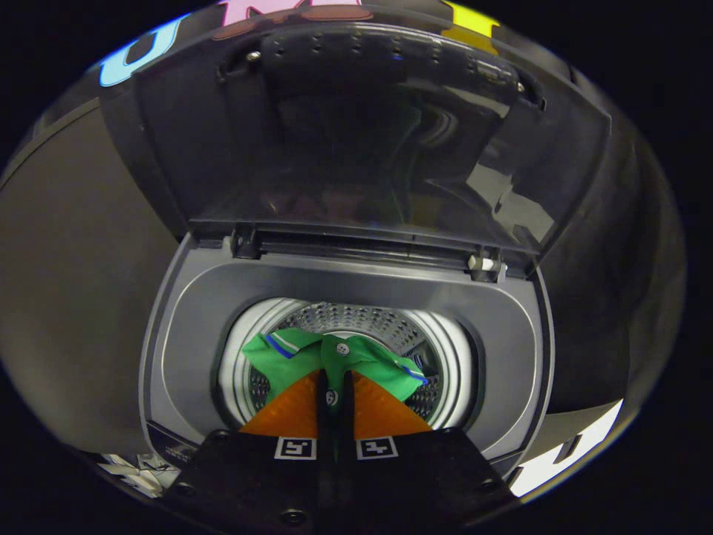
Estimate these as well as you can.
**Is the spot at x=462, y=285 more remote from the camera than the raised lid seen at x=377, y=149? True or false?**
True.

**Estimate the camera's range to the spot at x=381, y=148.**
Roughly 14.5 centimetres.

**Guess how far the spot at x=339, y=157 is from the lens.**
Roughly 15.3 centimetres.

